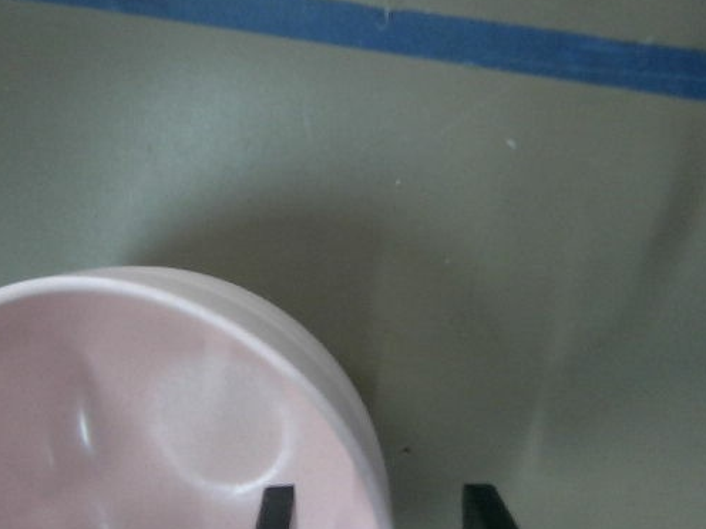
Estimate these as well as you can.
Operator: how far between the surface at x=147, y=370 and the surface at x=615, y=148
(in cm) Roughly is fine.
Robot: 14 cm
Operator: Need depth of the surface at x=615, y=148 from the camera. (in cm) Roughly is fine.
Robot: 15 cm
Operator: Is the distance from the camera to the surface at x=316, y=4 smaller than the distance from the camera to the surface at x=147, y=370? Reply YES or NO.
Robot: YES
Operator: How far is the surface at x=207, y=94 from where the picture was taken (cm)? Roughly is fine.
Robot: 17 cm
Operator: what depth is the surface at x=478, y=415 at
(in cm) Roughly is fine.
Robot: 18 cm
